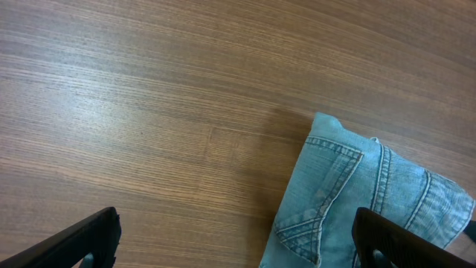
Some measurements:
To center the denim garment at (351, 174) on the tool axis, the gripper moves 11 cm right and 6 cm down.
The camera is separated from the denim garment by 23 cm.
